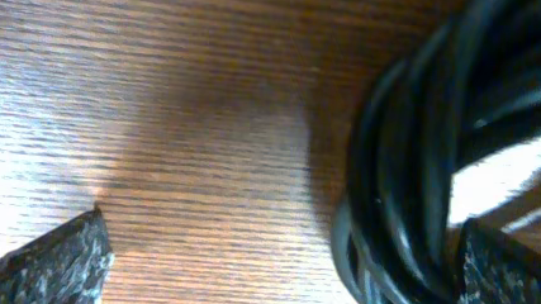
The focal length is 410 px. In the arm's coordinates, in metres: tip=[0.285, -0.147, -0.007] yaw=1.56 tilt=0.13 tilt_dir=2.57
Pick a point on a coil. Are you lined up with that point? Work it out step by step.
Coil: pixel (493, 117)
Going straight down, the gripper lands at: (285, 223)
Gap right in the picture: about 0.037 m
Gap up in the picture: about 0.035 m
Picture right, in the arm's axes = (cos(yaw), sin(yaw)) = (cos(1.56), sin(1.56)) = (0.011, 1.000)
Picture up, in the arm's axes = (-sin(yaw), cos(yaw)) = (-1.000, 0.011)
Move = gap right * picture right + gap up * picture up = 0.037 * (0.011, 1.000) + 0.035 * (-1.000, 0.011) = (-0.035, 0.037) m
Goal = tip + move = (0.285, -0.147) + (-0.035, 0.037) = (0.250, -0.110) m
Distance to move = sqrt((-0.035)^2 + 0.037^2) = 0.051 m
Lined up (within 0.02 m)? 0.051 >= 0.02, so no
